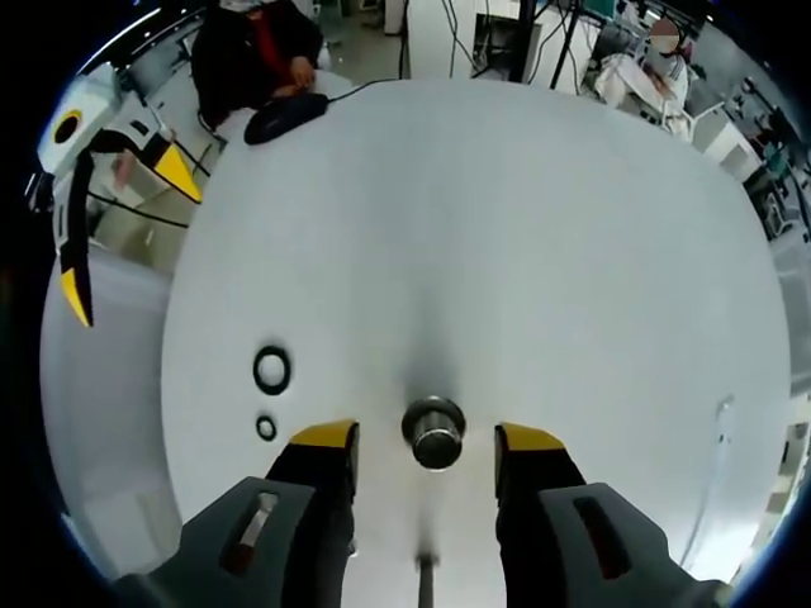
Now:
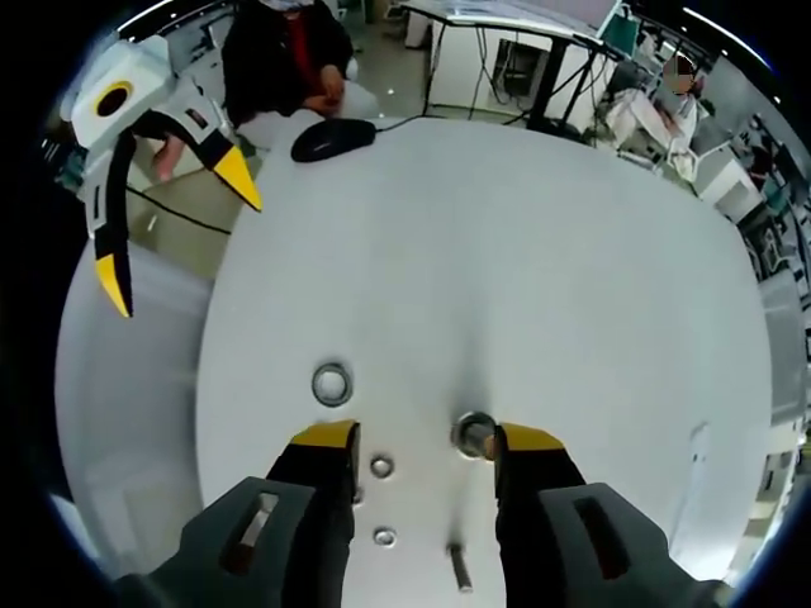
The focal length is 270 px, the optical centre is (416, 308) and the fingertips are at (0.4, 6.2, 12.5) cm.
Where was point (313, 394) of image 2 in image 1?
[255, 381]
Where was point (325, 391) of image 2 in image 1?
[265, 376]
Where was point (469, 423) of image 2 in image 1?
[425, 411]
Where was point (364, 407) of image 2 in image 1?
[306, 395]
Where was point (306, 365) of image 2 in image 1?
[249, 350]
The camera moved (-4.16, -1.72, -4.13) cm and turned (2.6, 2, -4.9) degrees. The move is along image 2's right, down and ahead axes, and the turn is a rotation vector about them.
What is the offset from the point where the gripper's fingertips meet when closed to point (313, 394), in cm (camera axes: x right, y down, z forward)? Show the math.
In image 1: (255, 381)
Lens distortion: too large to triangulate
Estimated depth ~ 19.8 cm
Right of the camera ~ -8.2 cm
Down from the camera ~ 6.9 cm
Offset = (right, down, depth) - fingertips = (-8.2, 6.9, 19.8) - (0.4, 6.2, 12.5) = (-8.6, 0.7, 7.3) cm
Between the fingers? no
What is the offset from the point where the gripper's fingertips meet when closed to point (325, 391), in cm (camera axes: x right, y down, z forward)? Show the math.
In image 1: (265, 376)
Lens distortion: too large to triangulate
Estimated depth ~ 19.9 cm
Right of the camera ~ -7.2 cm
Down from the camera ~ 6.6 cm
Offset = (right, down, depth) - fingertips = (-7.2, 6.6, 19.9) - (0.4, 6.2, 12.5) = (-7.6, 0.4, 7.4) cm
Between the fingers? no
